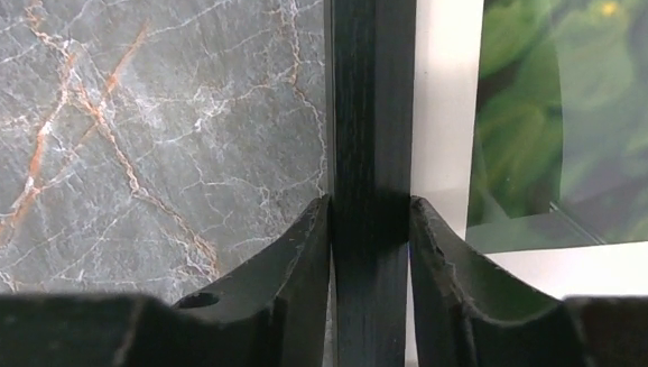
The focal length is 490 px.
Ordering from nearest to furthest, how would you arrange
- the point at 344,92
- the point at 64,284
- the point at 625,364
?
1. the point at 625,364
2. the point at 344,92
3. the point at 64,284

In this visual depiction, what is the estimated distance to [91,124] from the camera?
0.143m

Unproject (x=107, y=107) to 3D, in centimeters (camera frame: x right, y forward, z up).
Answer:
(-6.0, 14.2, 2.2)

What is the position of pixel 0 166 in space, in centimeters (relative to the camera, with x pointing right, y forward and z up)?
(-9.0, 14.6, 0.5)

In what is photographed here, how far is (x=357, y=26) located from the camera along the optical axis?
0.127 metres

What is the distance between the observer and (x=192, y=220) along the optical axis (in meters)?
0.156

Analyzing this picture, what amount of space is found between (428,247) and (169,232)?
89 millimetres

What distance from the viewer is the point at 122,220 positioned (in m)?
0.155

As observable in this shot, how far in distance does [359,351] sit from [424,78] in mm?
86

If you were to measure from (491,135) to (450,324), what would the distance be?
0.097 meters

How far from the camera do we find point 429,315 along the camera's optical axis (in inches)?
3.43

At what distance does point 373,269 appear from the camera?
14.6cm

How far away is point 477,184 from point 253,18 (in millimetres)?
85

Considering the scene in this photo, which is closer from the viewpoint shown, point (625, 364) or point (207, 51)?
point (625, 364)

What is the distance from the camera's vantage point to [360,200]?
0.460 feet

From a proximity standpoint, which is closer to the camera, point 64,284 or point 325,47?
point 325,47

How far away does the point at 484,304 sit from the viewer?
0.069 meters

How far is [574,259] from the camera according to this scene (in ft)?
0.544

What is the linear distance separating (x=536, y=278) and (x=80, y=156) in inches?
6.02

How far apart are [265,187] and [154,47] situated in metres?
0.051

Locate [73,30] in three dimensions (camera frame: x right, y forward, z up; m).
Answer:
(-0.066, 0.133, 0.041)

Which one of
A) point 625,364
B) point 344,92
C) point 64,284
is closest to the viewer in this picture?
point 625,364
